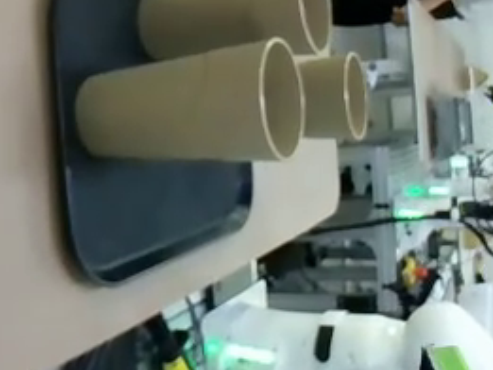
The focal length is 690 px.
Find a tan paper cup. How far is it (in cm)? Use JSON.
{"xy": [231, 102], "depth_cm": 45.0}
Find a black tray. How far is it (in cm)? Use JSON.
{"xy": [135, 216], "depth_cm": 58.9}
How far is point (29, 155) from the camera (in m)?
0.478
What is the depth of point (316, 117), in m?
0.655
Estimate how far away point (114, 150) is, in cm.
51.9
